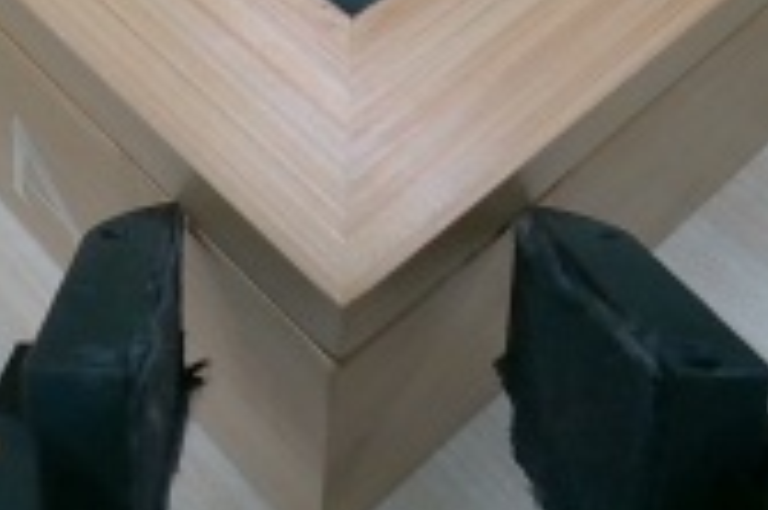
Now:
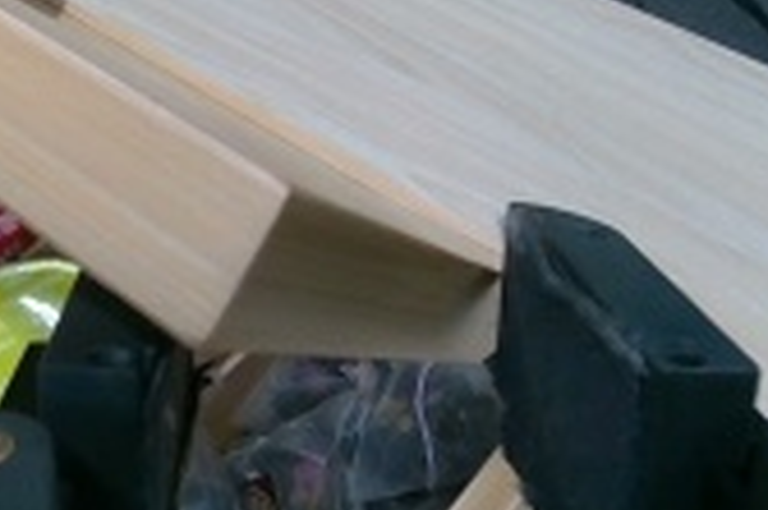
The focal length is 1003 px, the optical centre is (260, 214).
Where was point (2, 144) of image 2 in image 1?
moved
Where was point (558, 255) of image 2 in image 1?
on the gripper
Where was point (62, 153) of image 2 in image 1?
moved
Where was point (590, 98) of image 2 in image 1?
out of view
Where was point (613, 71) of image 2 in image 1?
out of view
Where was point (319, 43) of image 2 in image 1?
out of view
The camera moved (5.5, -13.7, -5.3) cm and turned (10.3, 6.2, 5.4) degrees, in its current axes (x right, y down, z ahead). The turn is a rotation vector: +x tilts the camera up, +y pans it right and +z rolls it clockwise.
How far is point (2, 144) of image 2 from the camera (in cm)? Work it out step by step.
In image 1: it moved, so can't triangulate
Estimated depth ~ 6.9 cm
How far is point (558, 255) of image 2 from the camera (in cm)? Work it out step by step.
In image 1: it moves with the camera, so can't triangulate
Estimated depth ~ 8.4 cm
